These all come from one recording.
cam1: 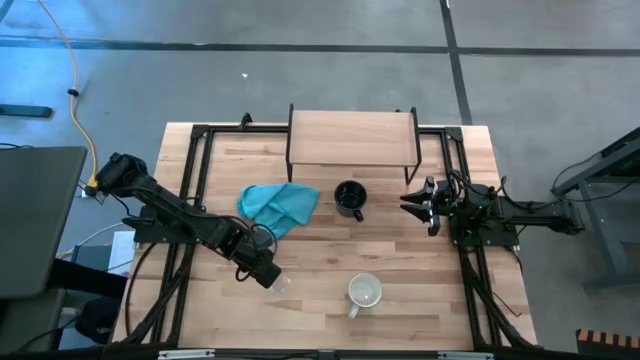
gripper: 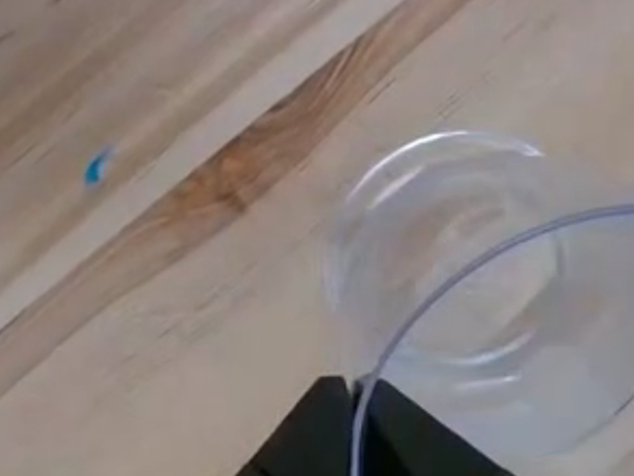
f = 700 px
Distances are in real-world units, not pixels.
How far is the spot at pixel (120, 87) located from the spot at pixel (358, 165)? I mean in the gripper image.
6.0 centimetres
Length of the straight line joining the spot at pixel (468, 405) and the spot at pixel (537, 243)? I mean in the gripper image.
4.3 centimetres
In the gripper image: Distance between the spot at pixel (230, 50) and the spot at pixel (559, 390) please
10.7 centimetres
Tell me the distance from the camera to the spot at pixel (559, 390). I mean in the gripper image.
16.0 centimetres
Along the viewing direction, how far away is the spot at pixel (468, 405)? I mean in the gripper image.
16.1 centimetres
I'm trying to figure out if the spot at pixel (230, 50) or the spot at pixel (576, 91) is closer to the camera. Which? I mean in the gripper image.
the spot at pixel (230, 50)
